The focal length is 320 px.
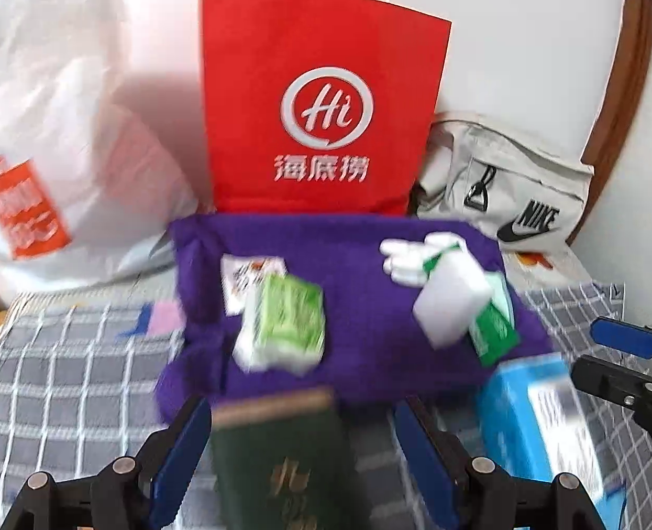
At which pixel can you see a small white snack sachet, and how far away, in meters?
[246, 273], 0.309 meters

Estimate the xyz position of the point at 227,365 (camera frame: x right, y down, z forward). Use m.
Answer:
(-0.078, 0.078, 0.236)

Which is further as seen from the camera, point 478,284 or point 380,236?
point 380,236

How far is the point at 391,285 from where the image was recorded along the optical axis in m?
0.332

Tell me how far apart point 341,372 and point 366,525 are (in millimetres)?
129

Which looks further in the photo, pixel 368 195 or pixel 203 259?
pixel 368 195

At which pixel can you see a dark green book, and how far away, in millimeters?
(296, 504), 127 millimeters

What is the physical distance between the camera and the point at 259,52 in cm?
22.9

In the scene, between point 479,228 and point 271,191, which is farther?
point 479,228

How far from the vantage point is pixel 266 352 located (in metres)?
0.223

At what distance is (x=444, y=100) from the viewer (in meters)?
0.409

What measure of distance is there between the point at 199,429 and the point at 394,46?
318 mm

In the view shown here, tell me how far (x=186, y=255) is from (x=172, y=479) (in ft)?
0.808

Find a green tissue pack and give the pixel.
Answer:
(285, 323)

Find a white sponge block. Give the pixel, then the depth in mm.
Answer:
[450, 302], 258 mm

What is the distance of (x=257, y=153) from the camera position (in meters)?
0.298

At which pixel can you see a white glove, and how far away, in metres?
(408,263), 0.328 metres

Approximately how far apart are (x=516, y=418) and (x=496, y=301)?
14.7cm

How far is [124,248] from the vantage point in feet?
0.848

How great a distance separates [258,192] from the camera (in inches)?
13.03

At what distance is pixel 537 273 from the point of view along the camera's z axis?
16.35 inches

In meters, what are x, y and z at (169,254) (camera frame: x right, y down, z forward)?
(-0.156, -0.015, 0.299)

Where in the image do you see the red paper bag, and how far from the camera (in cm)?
(319,106), 27.4 cm
